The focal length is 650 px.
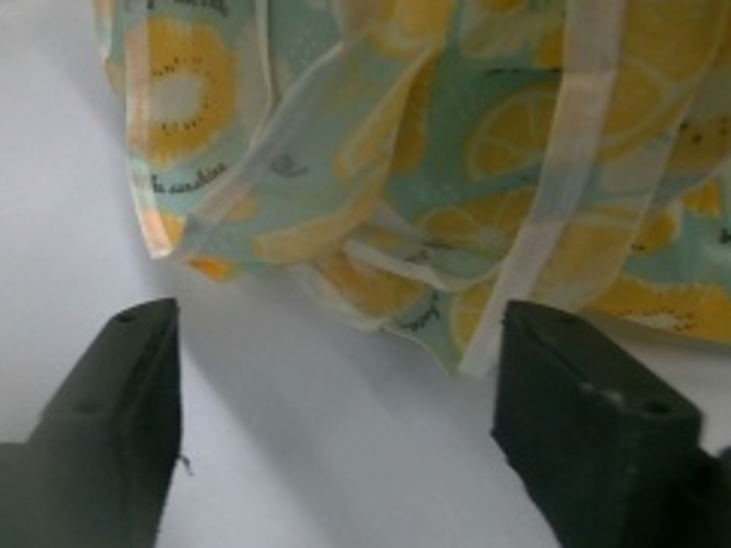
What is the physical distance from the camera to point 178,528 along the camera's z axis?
7.54 inches

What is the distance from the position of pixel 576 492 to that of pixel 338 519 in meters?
0.128

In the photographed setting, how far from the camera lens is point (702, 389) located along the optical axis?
0.217 metres

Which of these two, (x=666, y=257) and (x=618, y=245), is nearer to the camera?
(x=618, y=245)

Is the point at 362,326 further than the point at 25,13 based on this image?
No

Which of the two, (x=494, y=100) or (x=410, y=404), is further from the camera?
(x=410, y=404)

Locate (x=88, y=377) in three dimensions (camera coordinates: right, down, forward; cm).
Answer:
(-3.4, 1.3, 7.5)

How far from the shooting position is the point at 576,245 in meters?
0.131

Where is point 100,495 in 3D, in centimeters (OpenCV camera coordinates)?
(-2.9, 2.4, 6.7)

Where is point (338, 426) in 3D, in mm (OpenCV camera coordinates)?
(-9, 49, 207)

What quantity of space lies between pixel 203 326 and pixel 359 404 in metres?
0.059

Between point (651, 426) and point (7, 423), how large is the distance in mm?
199

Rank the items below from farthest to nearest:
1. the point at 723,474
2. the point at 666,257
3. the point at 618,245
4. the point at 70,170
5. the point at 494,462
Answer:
the point at 70,170
the point at 494,462
the point at 666,257
the point at 618,245
the point at 723,474

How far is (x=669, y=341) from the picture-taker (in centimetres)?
22.3

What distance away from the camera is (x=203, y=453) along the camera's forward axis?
0.659 feet

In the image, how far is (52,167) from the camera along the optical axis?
0.238 m

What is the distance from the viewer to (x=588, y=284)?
0.139 meters

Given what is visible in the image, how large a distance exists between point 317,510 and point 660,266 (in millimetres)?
119

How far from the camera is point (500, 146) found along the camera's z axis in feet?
0.487

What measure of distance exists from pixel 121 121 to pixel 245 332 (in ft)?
0.333

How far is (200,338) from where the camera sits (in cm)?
21.5

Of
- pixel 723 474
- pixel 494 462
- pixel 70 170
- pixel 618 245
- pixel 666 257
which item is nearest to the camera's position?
pixel 723 474
